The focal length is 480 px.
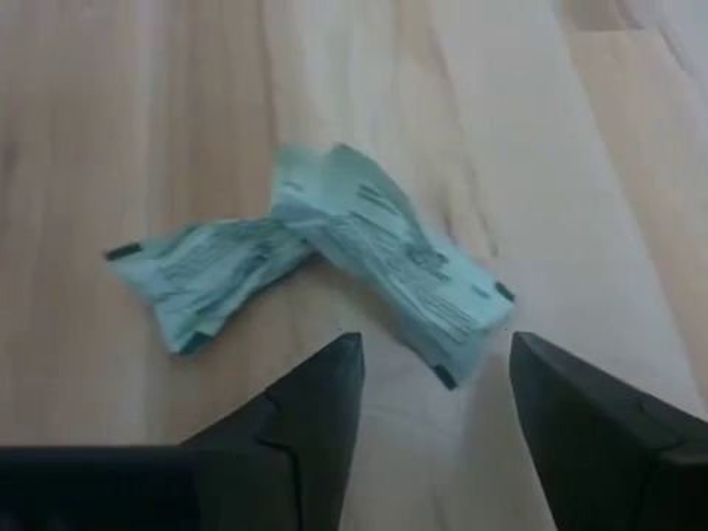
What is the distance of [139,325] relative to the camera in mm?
113

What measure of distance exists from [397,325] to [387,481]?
0.114ft

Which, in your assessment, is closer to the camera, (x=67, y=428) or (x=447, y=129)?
(x=67, y=428)

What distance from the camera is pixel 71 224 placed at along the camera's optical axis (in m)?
0.122

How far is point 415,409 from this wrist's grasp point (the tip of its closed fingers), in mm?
14

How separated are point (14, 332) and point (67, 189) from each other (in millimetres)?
37

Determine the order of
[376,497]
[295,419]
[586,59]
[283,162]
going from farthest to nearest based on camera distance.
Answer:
[586,59] → [283,162] → [376,497] → [295,419]

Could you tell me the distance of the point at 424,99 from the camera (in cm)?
14.2

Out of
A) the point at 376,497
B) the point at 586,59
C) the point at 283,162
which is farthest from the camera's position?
the point at 586,59

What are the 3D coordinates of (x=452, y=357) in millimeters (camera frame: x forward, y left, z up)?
(109, -23, -21)

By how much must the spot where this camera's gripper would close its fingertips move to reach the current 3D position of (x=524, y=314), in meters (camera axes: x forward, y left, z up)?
(0.010, -0.024, 0.007)

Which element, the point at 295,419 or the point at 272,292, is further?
the point at 272,292

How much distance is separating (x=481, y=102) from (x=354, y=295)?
0.239 ft

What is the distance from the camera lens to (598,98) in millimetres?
146

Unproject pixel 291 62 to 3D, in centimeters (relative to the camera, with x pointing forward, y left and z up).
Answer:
(14.5, 1.8, 6.0)

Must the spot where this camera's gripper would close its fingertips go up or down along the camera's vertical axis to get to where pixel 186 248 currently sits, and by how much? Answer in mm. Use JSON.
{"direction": "up", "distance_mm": 23}

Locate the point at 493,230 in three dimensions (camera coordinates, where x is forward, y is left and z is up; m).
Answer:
(0.127, -0.038, 0.009)

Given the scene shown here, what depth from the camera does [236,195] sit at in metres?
0.127

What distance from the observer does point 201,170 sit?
0.425 ft

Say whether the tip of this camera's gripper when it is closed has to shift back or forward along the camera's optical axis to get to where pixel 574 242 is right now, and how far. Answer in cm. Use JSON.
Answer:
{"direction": "forward", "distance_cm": 1.9}

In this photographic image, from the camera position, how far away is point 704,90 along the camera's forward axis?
5.90 inches

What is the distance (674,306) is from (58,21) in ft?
0.627

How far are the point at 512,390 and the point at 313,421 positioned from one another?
0.056 m

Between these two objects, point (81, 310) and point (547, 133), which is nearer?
point (81, 310)

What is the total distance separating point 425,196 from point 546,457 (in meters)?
0.072

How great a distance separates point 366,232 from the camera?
0.104 m

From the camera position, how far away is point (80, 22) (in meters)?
0.146
